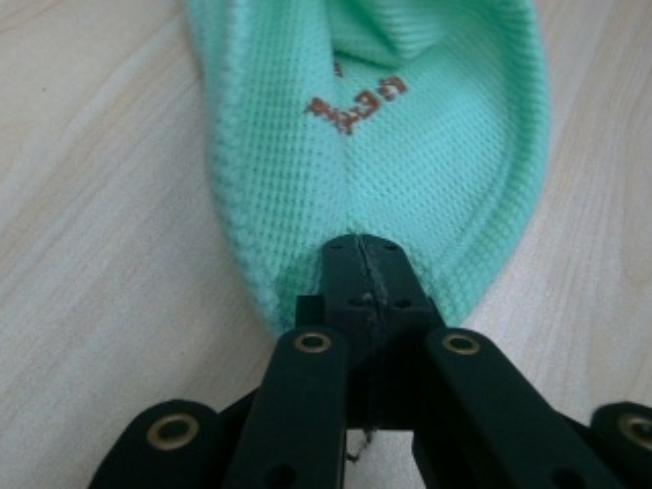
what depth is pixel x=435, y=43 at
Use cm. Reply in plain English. Pixel x=435, y=43 has a depth from the camera of 13.2 centimeters.
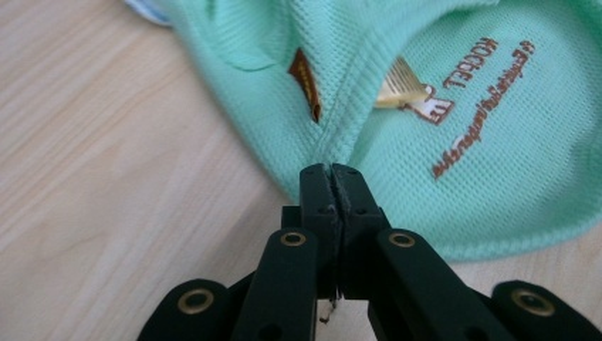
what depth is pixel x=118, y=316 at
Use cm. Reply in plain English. Pixel x=118, y=316 has a depth from the camera of 10.9 centimeters.
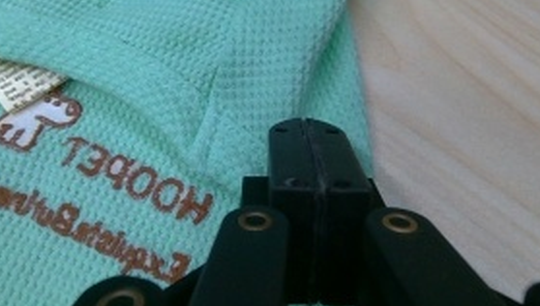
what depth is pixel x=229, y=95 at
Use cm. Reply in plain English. Pixel x=229, y=95 has a depth from the camera of 10.1 centimeters.
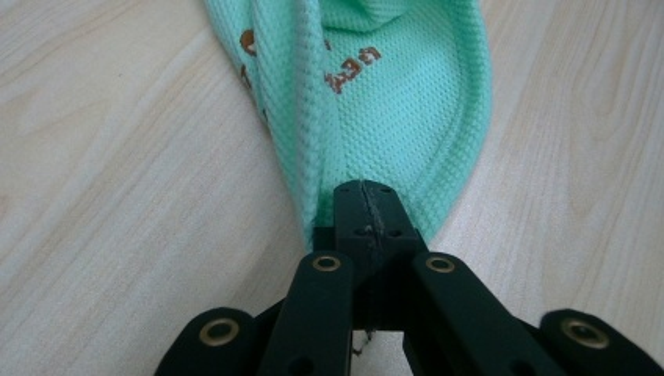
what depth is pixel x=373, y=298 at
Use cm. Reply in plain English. Pixel x=373, y=298 has a depth from the camera of 7.5 centimeters.
